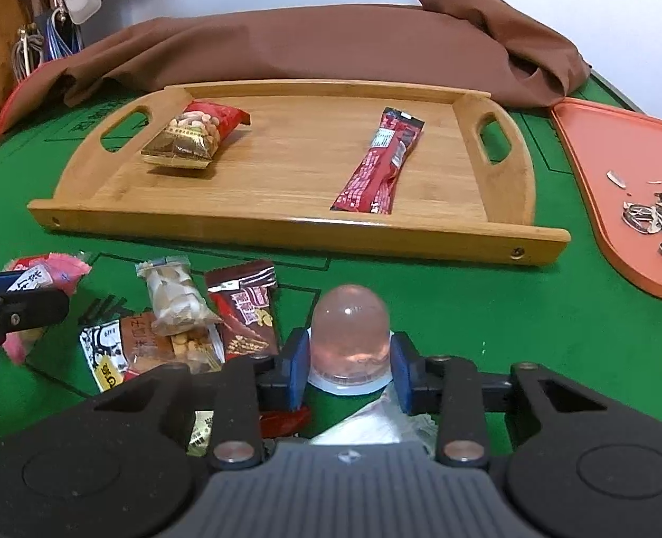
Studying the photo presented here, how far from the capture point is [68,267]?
0.174 m

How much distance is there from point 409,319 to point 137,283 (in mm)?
158

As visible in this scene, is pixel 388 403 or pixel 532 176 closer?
pixel 388 403

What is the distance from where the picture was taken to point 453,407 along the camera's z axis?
73 mm

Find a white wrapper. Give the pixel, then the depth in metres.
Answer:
(376,425), 0.138 metres

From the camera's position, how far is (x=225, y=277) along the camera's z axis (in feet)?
0.648

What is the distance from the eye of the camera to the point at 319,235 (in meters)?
0.218

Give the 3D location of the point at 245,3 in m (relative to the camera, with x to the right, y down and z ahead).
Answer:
(-0.231, -0.681, 0.837)

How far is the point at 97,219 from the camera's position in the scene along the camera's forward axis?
235 millimetres

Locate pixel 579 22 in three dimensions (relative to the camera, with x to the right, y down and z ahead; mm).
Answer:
(591, -583, 664)

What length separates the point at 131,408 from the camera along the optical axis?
7.8 centimetres

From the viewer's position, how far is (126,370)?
155 mm

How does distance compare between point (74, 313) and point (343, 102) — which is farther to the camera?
point (343, 102)

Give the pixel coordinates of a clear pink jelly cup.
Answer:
(349, 329)

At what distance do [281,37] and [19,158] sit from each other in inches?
14.83

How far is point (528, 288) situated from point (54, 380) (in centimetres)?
26.8

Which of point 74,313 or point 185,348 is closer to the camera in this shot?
point 185,348

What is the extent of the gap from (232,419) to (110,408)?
3.0cm

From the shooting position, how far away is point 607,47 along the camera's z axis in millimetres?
679
